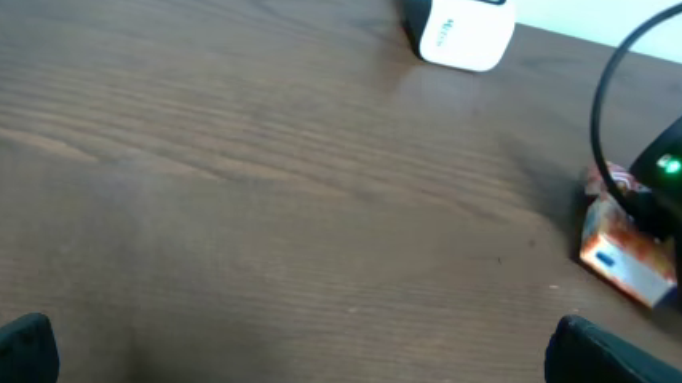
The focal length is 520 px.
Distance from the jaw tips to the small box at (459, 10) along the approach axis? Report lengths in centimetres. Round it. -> 42 cm
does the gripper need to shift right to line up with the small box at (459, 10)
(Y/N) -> Y
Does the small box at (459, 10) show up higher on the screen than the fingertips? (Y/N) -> Y
